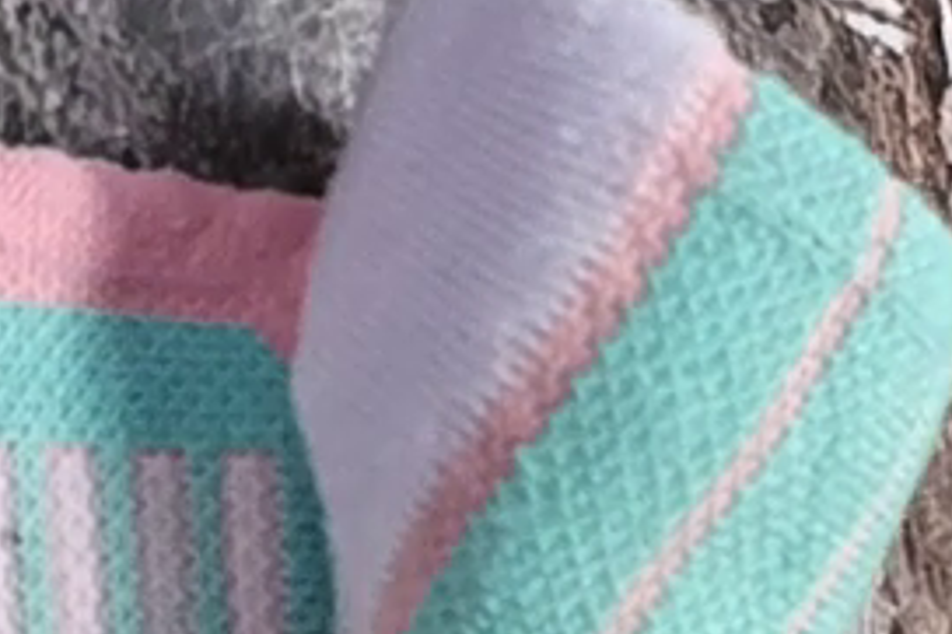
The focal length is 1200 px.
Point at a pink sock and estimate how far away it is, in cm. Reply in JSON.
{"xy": [624, 369], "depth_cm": 7.4}
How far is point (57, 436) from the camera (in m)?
0.09
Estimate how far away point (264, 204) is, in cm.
10.5
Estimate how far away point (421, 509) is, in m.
0.07
